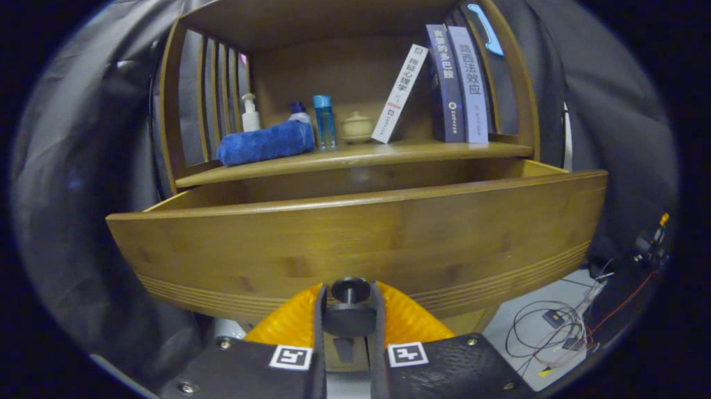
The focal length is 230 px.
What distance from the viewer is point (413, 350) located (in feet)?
0.209

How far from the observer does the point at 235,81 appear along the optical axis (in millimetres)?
430

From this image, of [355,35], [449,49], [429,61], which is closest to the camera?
[449,49]

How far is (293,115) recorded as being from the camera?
1.759 feet

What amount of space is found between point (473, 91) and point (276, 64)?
0.541 meters

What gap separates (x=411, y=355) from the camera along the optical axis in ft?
0.200

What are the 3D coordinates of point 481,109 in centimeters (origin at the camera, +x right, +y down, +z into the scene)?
(22.3, -18.1, 33.1)

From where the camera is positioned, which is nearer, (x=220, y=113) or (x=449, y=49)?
(x=449, y=49)

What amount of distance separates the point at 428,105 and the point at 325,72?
0.309m

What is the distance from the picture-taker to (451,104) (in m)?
0.360

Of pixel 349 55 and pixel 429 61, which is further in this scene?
pixel 349 55

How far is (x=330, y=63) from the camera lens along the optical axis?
0.537m

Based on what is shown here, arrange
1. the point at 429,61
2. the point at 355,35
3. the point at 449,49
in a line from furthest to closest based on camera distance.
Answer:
the point at 355,35 > the point at 429,61 > the point at 449,49

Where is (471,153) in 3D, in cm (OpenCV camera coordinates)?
(15.6, -7.2, 27.6)

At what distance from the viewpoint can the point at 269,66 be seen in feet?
1.745

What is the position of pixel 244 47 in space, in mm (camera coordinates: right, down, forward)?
(-302, -484, 436)

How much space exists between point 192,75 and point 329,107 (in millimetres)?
530

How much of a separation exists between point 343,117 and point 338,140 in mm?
87

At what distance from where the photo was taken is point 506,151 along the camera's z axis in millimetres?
266

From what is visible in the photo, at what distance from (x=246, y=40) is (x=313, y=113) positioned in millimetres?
321

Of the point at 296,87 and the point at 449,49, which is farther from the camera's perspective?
the point at 296,87

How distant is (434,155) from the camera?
0.279 meters

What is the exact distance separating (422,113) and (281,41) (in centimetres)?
46.7
